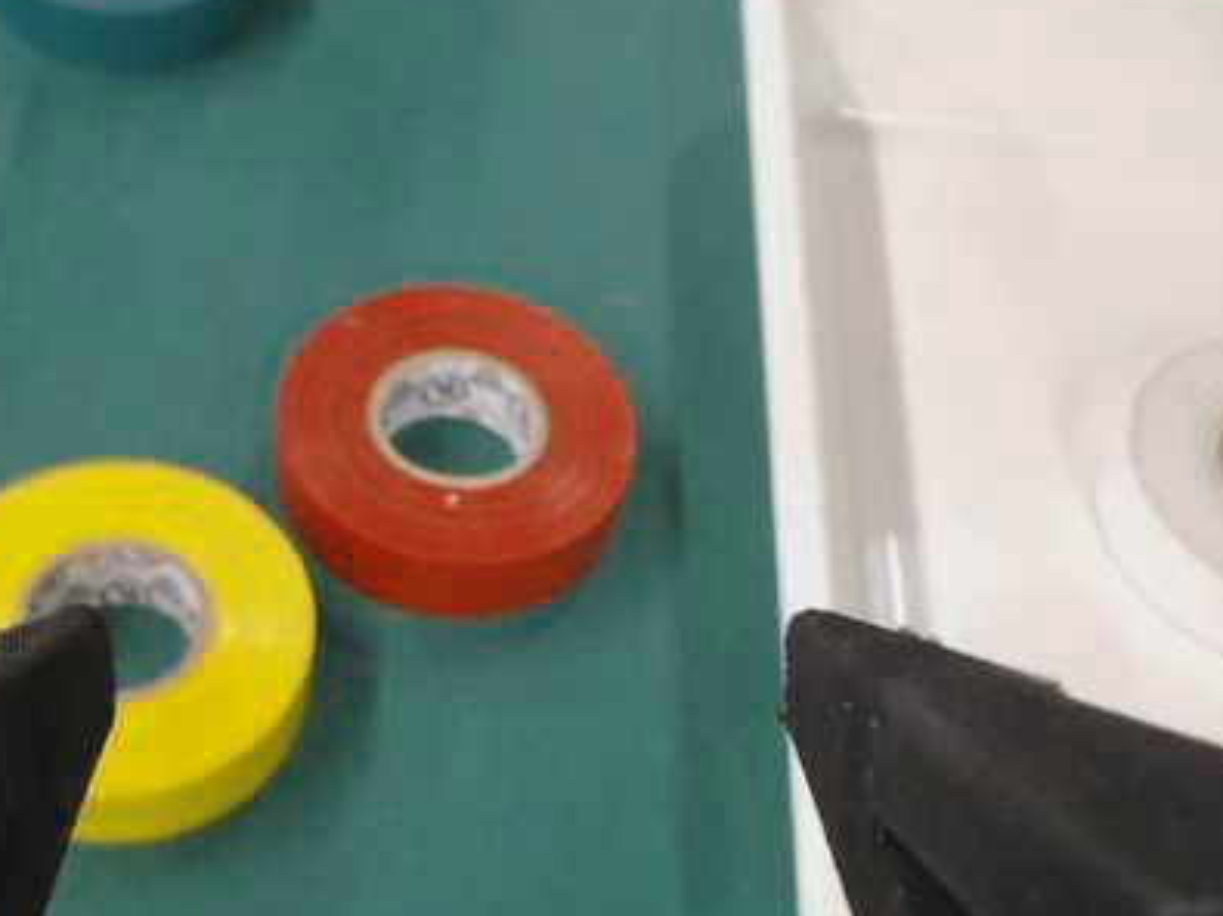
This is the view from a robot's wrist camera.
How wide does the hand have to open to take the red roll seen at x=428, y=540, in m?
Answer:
0.070 meters.
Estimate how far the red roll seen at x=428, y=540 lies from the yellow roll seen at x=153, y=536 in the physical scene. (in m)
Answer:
0.051 meters.
